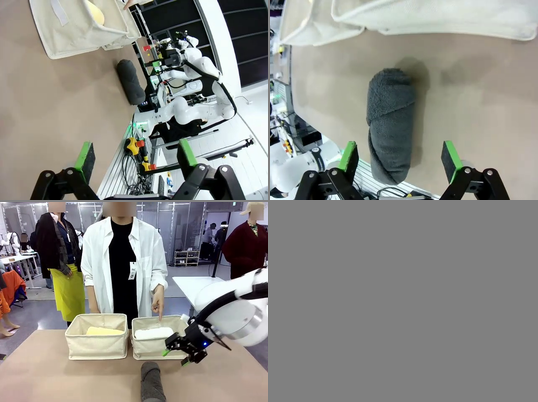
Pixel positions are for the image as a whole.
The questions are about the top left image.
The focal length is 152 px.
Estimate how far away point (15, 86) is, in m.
0.200
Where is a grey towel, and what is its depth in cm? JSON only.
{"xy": [130, 81], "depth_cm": 64.5}
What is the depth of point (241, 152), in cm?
219.6
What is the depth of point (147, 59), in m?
2.290
